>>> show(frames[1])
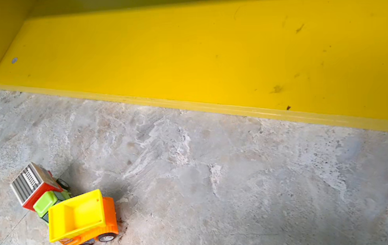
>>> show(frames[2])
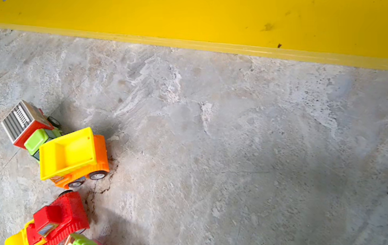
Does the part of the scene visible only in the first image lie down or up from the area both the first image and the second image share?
up

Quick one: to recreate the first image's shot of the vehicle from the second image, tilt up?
yes

